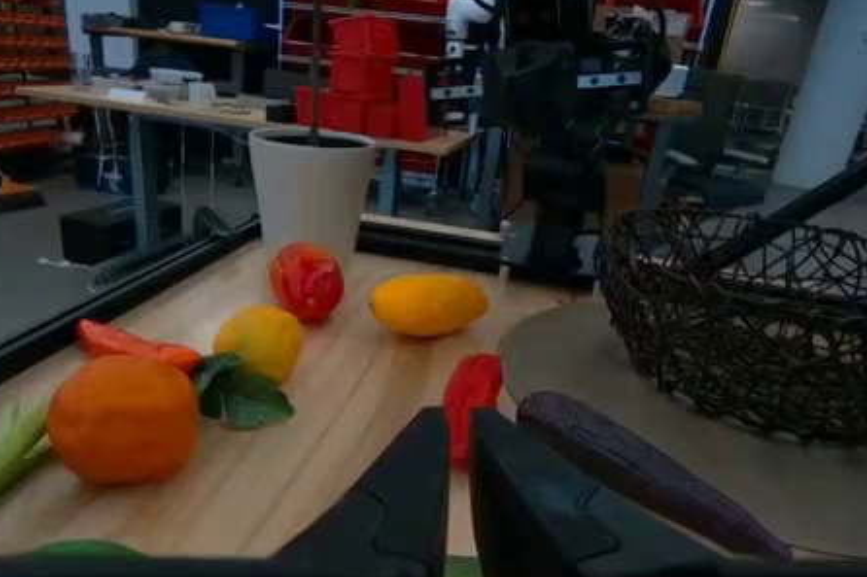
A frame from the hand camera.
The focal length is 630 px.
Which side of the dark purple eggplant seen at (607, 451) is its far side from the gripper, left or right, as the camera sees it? right
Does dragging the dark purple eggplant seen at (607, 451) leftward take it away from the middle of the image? no
